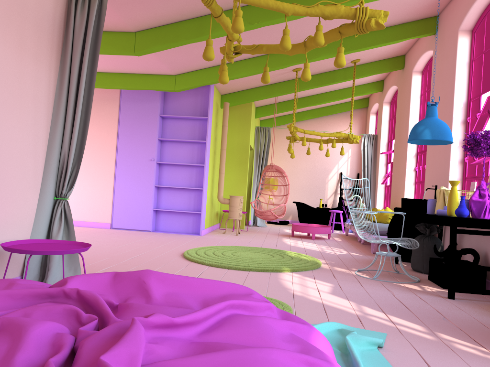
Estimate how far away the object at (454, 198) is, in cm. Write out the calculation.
Edge pixels: (455, 180), (452, 216)
Actual span ≈ 39.1 cm
Span in the image = √((455 − 452)² + (216 − 180)²) = 36 px
Focal length ≈ 420 px
Distance from the camera = focal length × actual span / span in the image = 420 × 39.1 / 36 = 456.2 cm
